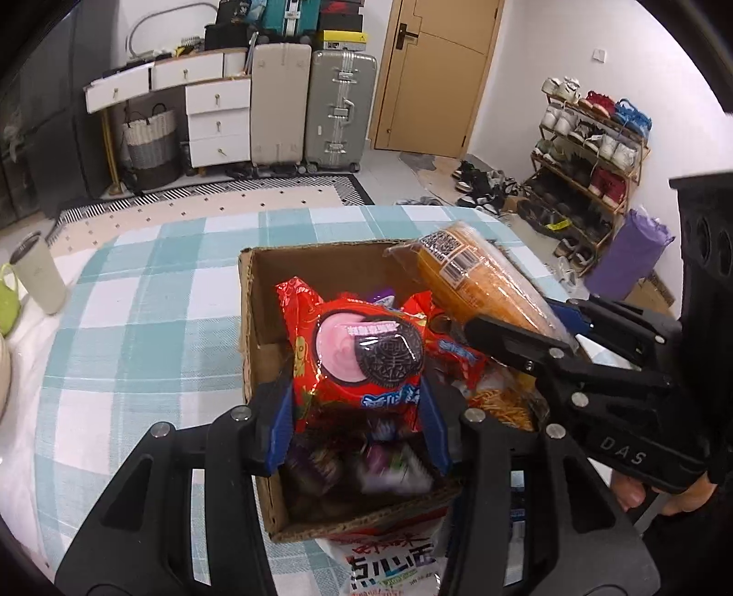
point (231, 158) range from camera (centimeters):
166.5
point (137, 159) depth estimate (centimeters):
138.7
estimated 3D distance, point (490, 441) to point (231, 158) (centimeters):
206.7
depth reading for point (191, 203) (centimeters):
141.4
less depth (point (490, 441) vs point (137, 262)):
point (490, 441)
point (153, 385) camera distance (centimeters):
22.1
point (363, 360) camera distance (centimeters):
10.5
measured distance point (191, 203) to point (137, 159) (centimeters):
71.6
